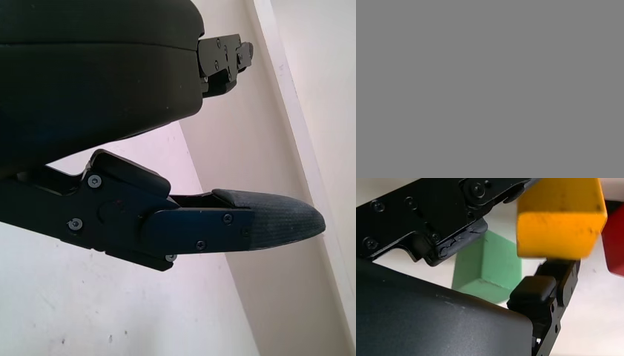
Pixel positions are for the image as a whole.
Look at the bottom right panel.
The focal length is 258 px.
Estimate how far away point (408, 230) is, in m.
0.08
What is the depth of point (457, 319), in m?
0.07
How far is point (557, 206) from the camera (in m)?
0.14
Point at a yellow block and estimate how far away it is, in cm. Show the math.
Pixel: (561, 205)
Edge pixels: (517, 204), (606, 207)
Apparent size = √((606 − 517)² + (207 − 204)²) = 89 px
Real size ≈ 4.8 cm
Distance from the camera = focal length × real size / apparent size = 258 × 4.8 / 89 = 13.9 cm
